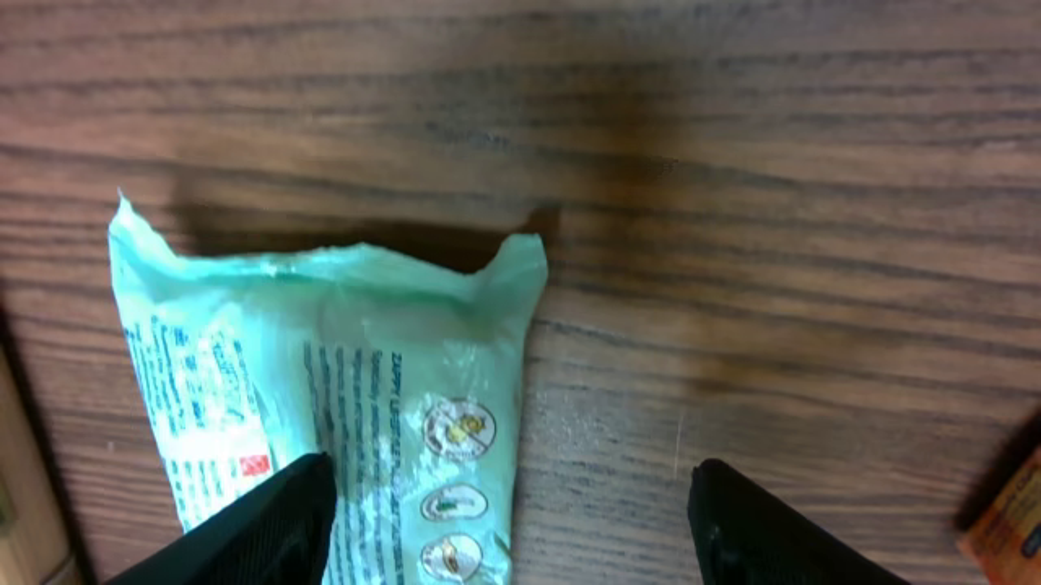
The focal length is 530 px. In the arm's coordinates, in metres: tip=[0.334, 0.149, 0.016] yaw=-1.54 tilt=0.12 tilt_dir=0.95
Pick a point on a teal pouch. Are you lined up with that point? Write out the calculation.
Teal pouch: pixel (334, 350)
Where the gripper would land: (517, 470)
Error right in the picture ≈ -0.031 m
Error up in the picture ≈ 0.025 m
Picture right, in the arm's axes = (cos(yaw), sin(yaw)) = (cos(-1.54), sin(-1.54)) = (0.031, -1.000)
Picture up, in the arm's axes = (-sin(yaw), cos(yaw)) = (1.000, 0.031)
Move = error right · picture right + error up · picture up = -0.031 · (0.031, -1.000) + 0.025 · (1.000, 0.031) = (0.024, 0.032) m
Target = tip + move = (0.334, 0.149) + (0.024, 0.032) = (0.358, 0.181) m
Length of the move = √(0.024² + 0.032²) = 0.040 m
Lined up (within 0.02 m)? 0.040 ≥ 0.02, so no
